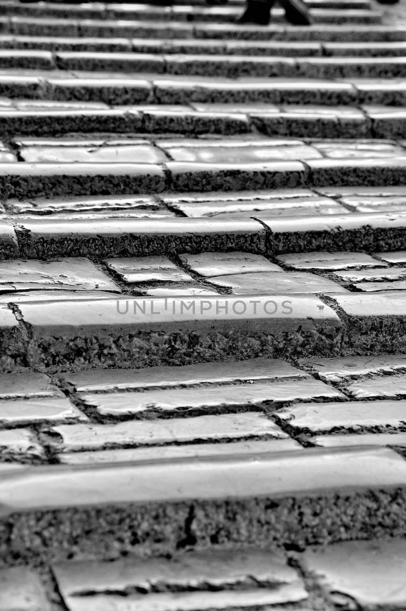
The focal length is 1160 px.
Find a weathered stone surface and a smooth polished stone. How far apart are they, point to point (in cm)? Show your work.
Weathered stone surface: at (178, 319), depth ≈ 237.9 cm
Smooth polished stone: at (209, 398), depth ≈ 220.1 cm
Gap across the image ≈ 16.1 cm
Depth gap = 237.9 - 220.1 = 17.8 cm
Straight-line distance = √(gap across the image² + depth gap²) = √(16.1² + 17.8²) = 24.0 cm
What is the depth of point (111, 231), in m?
2.721
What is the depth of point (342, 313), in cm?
247.3
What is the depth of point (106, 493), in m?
1.901
